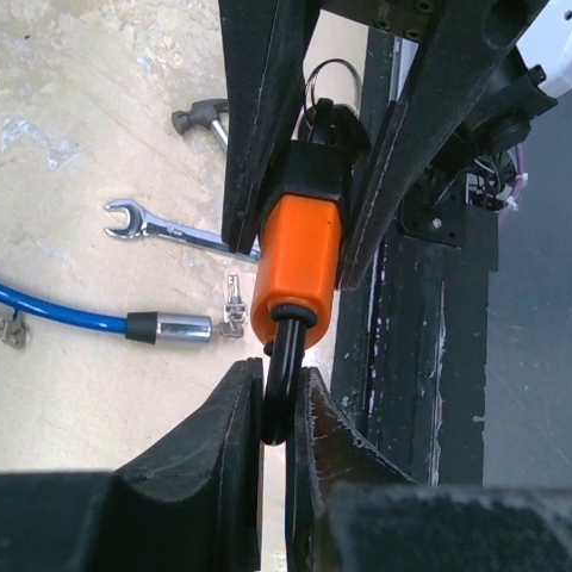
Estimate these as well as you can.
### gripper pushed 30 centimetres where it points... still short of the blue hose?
No

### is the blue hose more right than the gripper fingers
No

